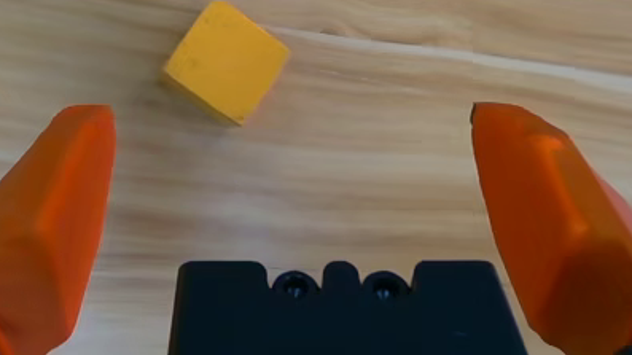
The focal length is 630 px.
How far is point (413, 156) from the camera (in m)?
0.31
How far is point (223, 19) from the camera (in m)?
0.26
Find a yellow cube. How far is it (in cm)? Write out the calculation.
Position in the image: (225, 66)
Opposite edges: (197, 104), (255, 24)
Apparent size = sqrt((255 - 197)^2 + (104 - 24)^2) = 99 px
Real size: about 4.1 cm
Distance from the camera = focal length * real size / apparent size = 630 * 4.1 / 99 = 26.1 cm
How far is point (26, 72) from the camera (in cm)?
27.6
